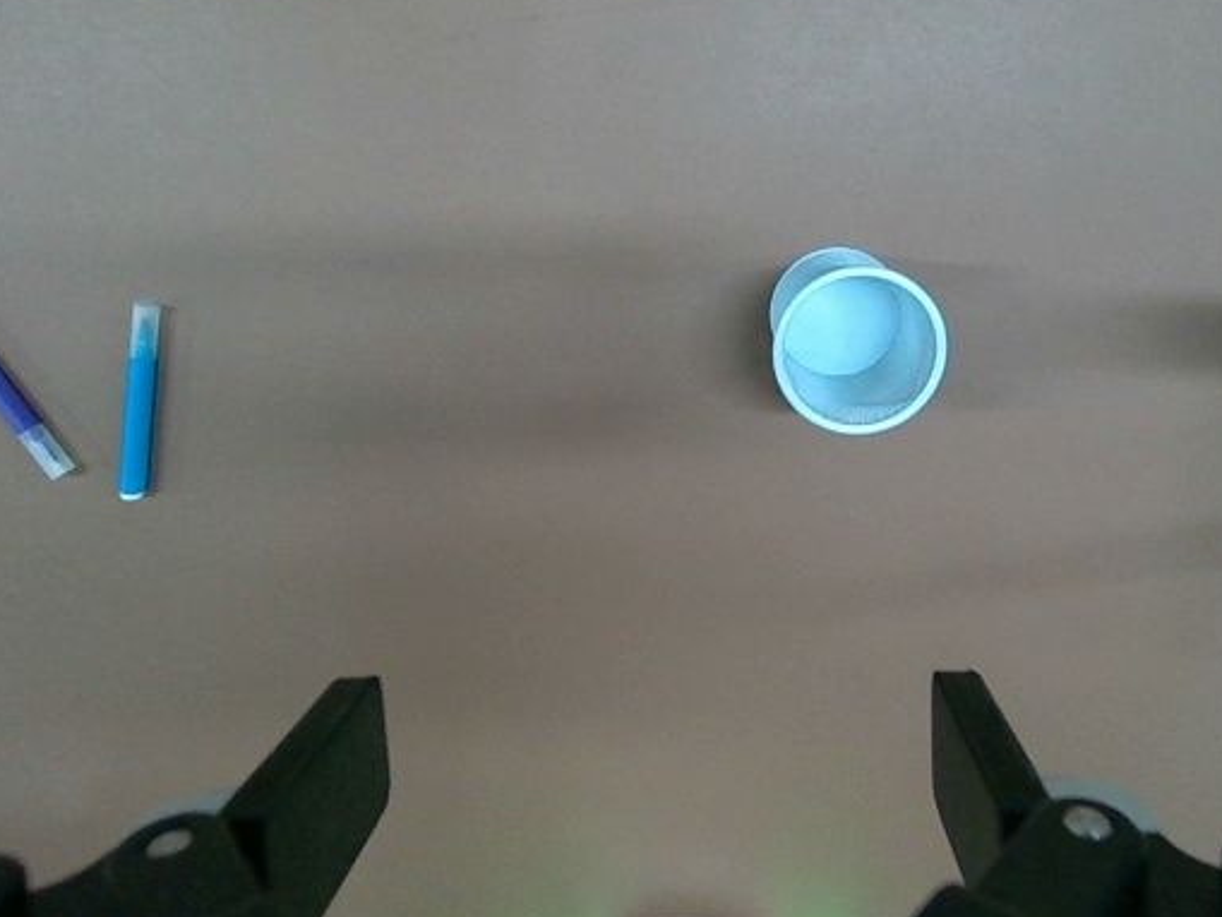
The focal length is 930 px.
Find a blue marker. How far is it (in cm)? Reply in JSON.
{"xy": [147, 313], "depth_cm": 57.9}
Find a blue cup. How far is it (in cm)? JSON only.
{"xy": [863, 349], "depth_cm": 57.8}
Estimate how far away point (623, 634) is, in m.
0.63
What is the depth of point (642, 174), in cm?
56.0
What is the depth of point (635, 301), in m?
0.58
